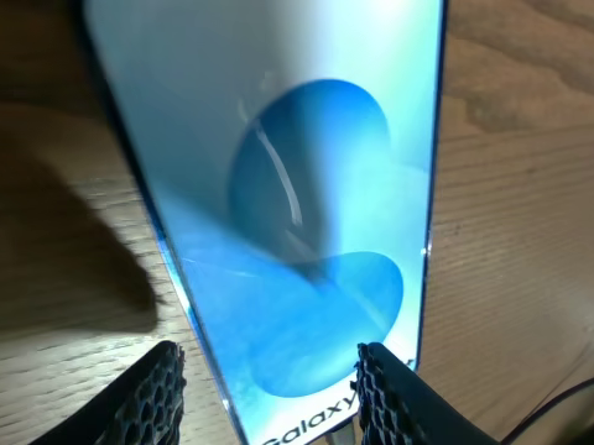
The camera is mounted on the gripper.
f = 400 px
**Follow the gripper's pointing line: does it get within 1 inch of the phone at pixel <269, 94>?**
No.

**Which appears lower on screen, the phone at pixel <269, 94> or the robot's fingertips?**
The robot's fingertips are lower in the picture.

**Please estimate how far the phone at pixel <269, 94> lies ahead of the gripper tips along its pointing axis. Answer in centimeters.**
1.2 centimeters or so.

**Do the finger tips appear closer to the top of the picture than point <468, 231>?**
No.

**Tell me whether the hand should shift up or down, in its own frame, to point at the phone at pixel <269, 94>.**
You'd move up.

